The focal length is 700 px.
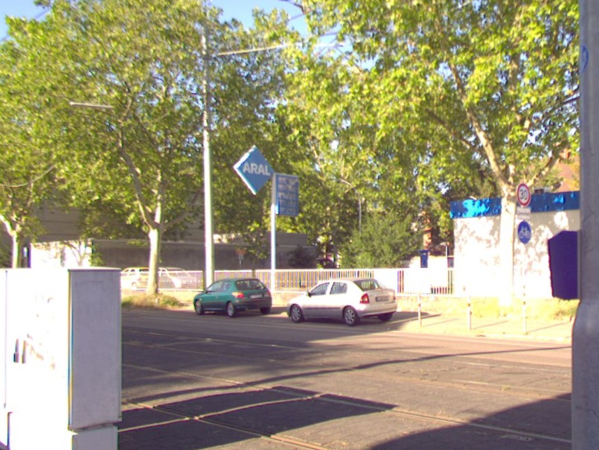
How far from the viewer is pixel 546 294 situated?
2487cm

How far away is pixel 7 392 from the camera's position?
343 inches

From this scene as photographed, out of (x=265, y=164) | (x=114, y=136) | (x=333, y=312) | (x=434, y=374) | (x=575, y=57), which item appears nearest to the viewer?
(x=575, y=57)

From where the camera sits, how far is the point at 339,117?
70.2ft

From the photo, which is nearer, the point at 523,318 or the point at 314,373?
the point at 314,373

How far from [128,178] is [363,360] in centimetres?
3023

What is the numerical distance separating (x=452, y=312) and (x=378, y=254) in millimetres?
10779

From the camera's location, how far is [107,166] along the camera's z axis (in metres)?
38.0

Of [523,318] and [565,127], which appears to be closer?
[523,318]

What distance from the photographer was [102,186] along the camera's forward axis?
111 ft

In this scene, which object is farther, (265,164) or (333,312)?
(265,164)

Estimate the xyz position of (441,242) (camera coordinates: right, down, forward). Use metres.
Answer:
(14.80, 1.75, 70.88)

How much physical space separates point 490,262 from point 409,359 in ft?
56.1

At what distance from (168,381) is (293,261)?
152ft

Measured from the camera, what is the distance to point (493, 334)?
1735cm

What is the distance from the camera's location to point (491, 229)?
27.0 m

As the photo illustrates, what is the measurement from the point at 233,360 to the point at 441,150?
1518 cm

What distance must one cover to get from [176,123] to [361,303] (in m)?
21.3

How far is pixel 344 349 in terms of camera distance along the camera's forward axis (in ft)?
41.3

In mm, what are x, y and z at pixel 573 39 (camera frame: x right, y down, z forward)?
(729, -481, 1791)

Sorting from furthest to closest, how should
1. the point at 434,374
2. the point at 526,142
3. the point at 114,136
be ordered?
the point at 114,136 → the point at 526,142 → the point at 434,374

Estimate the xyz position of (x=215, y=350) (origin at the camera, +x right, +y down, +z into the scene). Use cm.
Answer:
(-146, 220, 1289)

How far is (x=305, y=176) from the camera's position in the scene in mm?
56213
